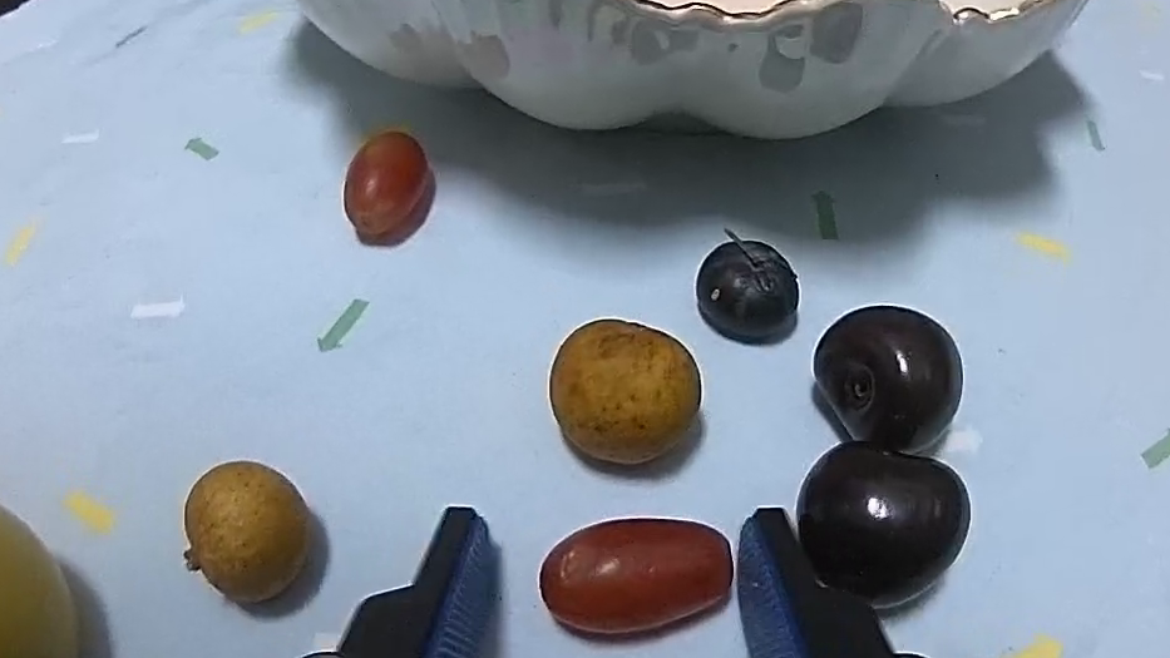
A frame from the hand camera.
How long is the oblong red tomato?
30 millimeters
Let's figure out how wide the red grape is.
22 millimeters
Give me the depth of the red grape.
169 millimeters
At what distance from the camera does the white scalloped bowl appear?
142 millimeters
